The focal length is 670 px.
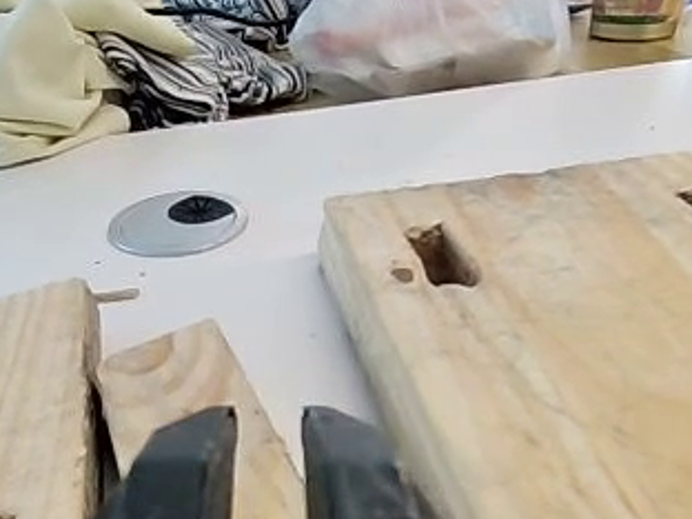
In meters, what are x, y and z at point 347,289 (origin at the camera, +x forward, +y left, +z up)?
(0.207, 0.000, -0.009)

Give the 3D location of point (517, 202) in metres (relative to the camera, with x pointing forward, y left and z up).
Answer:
(0.232, -0.054, 0.017)

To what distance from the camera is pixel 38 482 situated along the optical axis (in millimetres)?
136

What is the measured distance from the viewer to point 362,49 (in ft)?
1.53

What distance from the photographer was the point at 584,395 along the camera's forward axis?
0.488 ft

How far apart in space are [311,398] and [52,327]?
0.08 metres

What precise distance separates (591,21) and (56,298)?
543 millimetres

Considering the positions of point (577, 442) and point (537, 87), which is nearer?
point (577, 442)

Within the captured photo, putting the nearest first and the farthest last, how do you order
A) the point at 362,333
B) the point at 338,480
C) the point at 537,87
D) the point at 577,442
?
the point at 338,480 → the point at 577,442 → the point at 362,333 → the point at 537,87

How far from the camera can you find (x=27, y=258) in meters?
0.26

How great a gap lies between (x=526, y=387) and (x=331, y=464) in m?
0.09

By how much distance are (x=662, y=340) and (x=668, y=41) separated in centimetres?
48.7

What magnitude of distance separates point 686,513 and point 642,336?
53mm

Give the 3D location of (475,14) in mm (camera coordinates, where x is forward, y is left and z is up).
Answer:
(458, -76, 147)

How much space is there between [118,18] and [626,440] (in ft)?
1.21

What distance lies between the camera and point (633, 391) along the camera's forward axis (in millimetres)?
151

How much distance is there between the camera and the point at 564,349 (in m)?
0.16

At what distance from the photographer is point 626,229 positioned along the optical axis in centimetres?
21.6

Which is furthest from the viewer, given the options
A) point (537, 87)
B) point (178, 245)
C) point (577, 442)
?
point (537, 87)

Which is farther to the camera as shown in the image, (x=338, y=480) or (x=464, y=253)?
(x=464, y=253)

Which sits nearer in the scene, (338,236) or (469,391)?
(469,391)

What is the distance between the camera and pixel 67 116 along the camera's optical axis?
362mm

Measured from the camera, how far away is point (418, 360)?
0.521ft
